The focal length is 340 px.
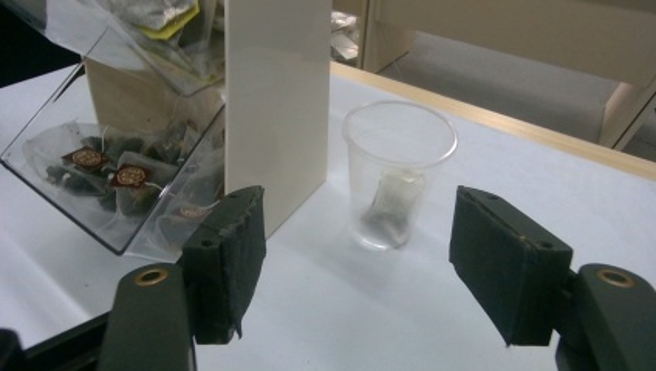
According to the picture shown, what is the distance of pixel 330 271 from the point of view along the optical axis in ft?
0.786

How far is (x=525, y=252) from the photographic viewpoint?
2.69 inches

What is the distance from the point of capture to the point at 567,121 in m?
1.561

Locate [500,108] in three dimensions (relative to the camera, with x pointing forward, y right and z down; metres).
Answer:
(1.624, 0.839, -0.370)

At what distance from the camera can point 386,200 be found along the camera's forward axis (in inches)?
8.37

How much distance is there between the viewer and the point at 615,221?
0.282 metres

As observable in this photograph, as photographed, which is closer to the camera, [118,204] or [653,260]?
[118,204]

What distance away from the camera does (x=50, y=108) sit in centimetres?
21.8

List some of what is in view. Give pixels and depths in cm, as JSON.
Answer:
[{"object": "cup", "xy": [398, 175], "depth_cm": 19.1}]

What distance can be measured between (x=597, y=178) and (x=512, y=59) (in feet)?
6.791

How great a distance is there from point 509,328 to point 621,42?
1504 millimetres

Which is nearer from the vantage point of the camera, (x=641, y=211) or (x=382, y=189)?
(x=382, y=189)

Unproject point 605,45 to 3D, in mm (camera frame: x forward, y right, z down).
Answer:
(1148, 956, -481)

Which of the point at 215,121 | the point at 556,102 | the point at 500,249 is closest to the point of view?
the point at 500,249

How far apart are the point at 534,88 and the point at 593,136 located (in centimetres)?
43.0

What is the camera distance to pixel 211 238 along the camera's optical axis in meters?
0.071

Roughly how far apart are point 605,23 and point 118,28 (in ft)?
4.893

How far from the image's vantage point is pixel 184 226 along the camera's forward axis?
200 millimetres
